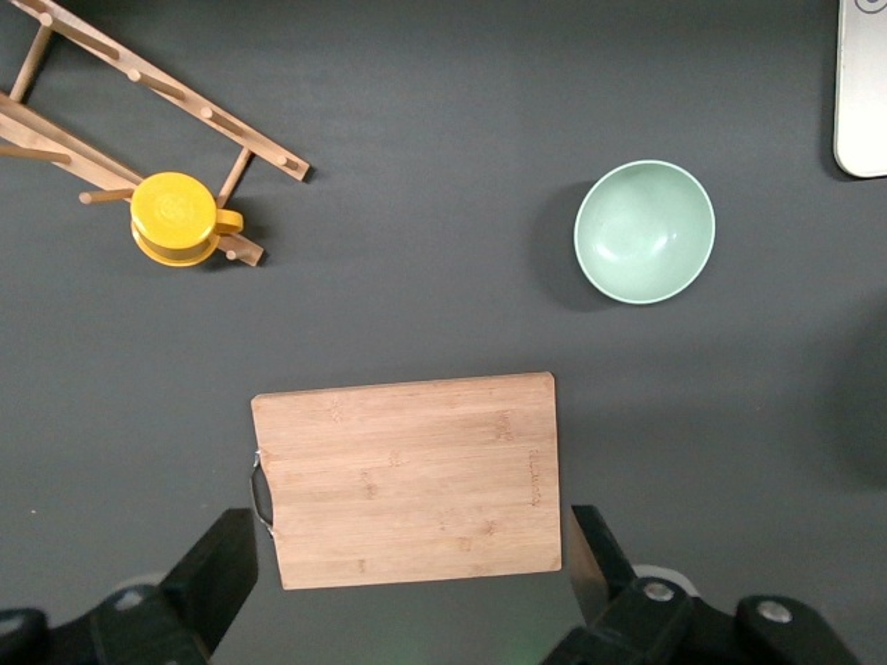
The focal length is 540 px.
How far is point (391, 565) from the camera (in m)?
0.63
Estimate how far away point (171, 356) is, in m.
0.59
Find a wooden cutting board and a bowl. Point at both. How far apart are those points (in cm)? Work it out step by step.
Wooden cutting board: pixel (402, 481), depth ≈ 60.7 cm
Bowl: pixel (645, 220), depth ≈ 55.2 cm
Gap in the image plane ≈ 38.0 cm
Depth gap = 60.7 - 55.2 = 5.5 cm
Distance = √(gap in the image plane² + depth gap²) = √(38.0² + 5.5²) = 38.4 cm
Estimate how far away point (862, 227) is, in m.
0.56
